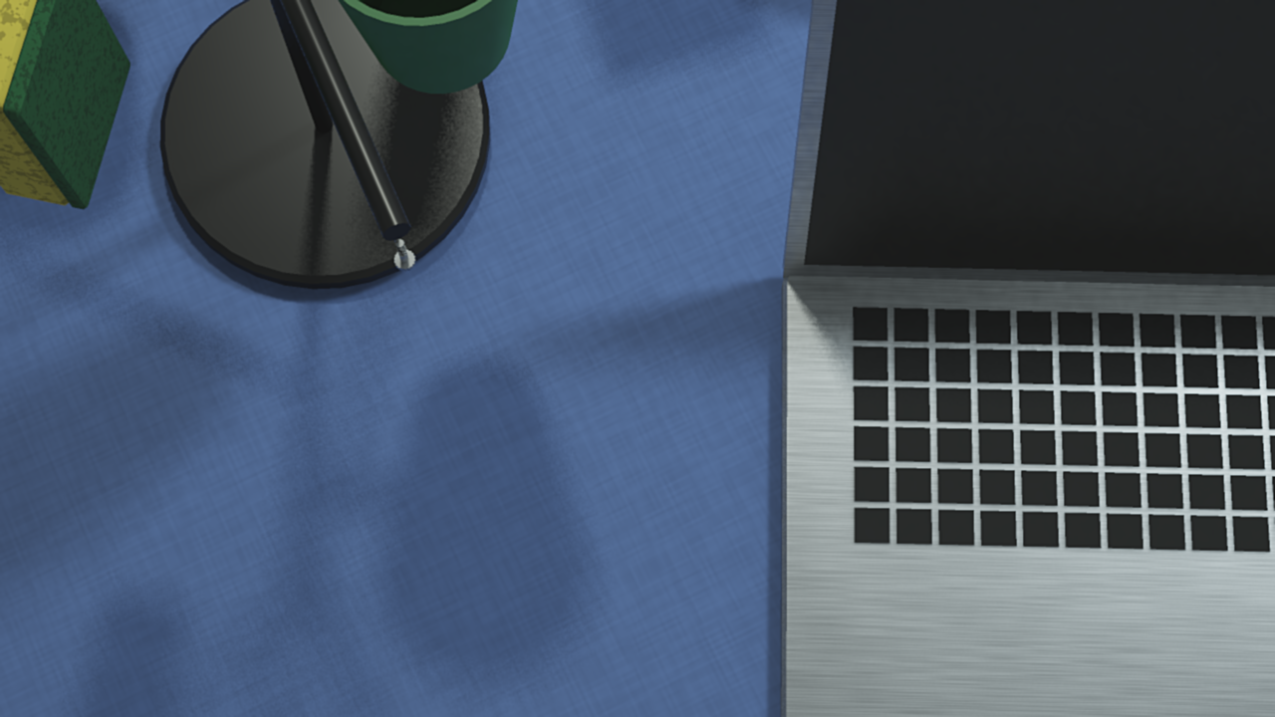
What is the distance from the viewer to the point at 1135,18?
861 mm

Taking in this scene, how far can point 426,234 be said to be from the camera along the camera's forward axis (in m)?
1.005

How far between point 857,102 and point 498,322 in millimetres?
209

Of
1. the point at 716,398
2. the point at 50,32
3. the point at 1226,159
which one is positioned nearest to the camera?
the point at 50,32

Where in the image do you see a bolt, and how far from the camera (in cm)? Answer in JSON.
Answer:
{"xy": [403, 257], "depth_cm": 73.5}

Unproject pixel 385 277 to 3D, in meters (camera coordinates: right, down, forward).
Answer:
(-0.119, -0.038, 1.014)

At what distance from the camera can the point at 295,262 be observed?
1001mm

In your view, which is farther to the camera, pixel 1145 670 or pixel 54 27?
pixel 1145 670

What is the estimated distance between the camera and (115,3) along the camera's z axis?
1.052 metres

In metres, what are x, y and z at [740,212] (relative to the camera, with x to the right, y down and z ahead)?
(0.049, -0.069, 1.024)

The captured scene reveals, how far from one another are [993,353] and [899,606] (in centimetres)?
12.7

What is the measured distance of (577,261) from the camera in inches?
40.03

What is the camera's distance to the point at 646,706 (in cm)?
95.8

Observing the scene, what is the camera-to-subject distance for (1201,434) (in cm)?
98.2

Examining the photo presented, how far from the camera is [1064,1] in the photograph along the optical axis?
854mm

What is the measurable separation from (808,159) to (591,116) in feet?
0.471

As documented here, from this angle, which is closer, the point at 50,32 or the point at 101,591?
the point at 50,32

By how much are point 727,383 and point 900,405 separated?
81mm
